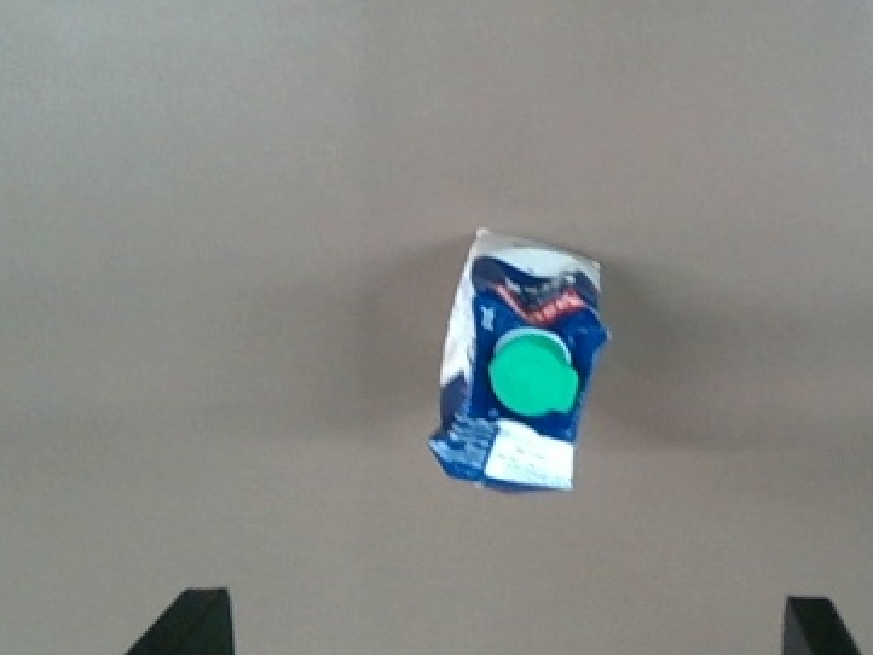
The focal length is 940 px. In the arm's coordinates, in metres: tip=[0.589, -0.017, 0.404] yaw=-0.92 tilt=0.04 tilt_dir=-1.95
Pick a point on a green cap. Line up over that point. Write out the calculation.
Green cap: pixel (533, 373)
Where the gripper would land: (537, 351)
Gap right in the picture: about -0.002 m
Gap up in the picture: about -0.009 m
Picture right, in the arm's axes = (cos(yaw), sin(yaw)) = (cos(-0.92), sin(-0.92)) = (0.606, -0.796)
Picture up, in the arm's axes = (-sin(yaw), cos(yaw)) = (0.796, 0.606)
Move = gap right * picture right + gap up * picture up = -0.002 * (0.606, -0.796) + (-0.009) * (0.796, 0.606) = (-0.008, -0.004) m
Goal = tip + move = (0.589, -0.017) + (-0.008, -0.004) = (0.581, -0.021) m
Distance to move = sqrt((-0.008)^2 + (-0.004)^2) = 0.009 m
Lined up before the move (within 0.02 m)? 0.009 < 0.02, so yes
